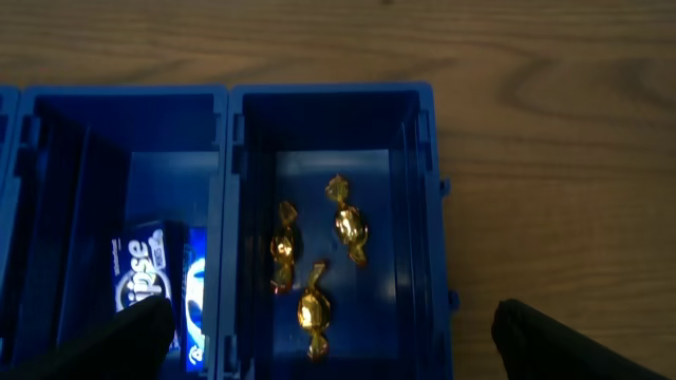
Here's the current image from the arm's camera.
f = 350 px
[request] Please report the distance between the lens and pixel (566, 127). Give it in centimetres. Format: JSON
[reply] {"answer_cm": 26}
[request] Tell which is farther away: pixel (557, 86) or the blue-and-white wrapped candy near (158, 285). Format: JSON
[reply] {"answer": "pixel (557, 86)"}
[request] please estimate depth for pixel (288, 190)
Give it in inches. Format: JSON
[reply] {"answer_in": 9}
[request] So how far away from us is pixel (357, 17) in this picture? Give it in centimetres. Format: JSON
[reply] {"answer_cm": 28}
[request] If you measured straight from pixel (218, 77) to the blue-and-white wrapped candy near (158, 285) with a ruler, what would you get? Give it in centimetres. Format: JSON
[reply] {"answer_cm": 15}
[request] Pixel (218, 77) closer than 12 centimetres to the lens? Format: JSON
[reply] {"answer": false}
